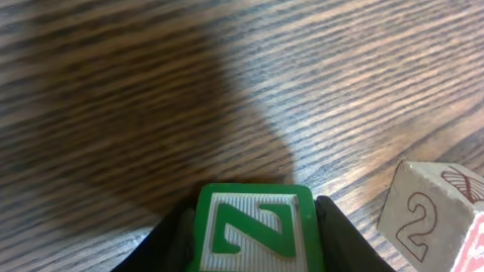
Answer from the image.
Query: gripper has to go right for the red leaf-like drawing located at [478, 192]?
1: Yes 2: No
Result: 1
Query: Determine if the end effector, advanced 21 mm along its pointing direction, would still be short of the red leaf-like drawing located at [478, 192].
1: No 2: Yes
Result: 1
